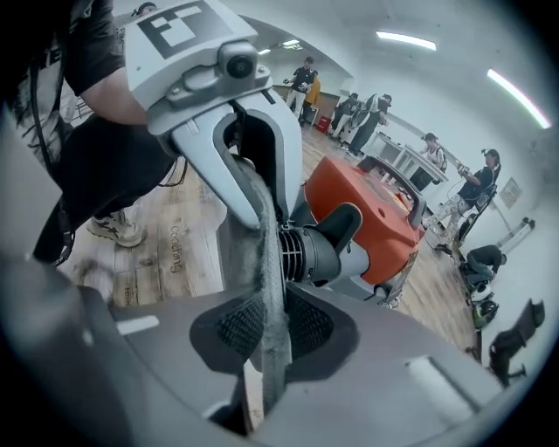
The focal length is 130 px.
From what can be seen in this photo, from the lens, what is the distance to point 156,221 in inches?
18.08

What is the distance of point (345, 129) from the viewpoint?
338.6cm

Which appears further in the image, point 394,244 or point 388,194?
point 388,194

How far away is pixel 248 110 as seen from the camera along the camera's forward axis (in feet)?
0.270

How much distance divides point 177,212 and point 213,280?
0.362 metres

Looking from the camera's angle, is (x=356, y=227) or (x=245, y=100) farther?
(x=356, y=227)

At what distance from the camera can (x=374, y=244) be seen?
13.4cm

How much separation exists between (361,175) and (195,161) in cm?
22.4

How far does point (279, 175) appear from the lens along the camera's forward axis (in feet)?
0.313

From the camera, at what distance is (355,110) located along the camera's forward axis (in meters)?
2.760

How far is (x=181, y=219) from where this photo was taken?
0.507m

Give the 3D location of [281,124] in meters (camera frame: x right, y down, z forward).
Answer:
(0.002, -0.074, 0.090)

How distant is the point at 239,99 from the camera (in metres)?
0.079

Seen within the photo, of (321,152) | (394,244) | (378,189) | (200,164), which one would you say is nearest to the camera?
(200,164)

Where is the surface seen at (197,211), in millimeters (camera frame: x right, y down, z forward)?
(-378, -36, 561)

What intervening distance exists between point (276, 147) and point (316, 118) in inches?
235.43

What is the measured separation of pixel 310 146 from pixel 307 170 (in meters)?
1.060

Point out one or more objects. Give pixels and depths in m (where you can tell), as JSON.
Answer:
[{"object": "vacuum cleaner", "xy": [370, 213], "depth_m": 0.127}, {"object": "black ribbed inlet", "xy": [307, 254]}]
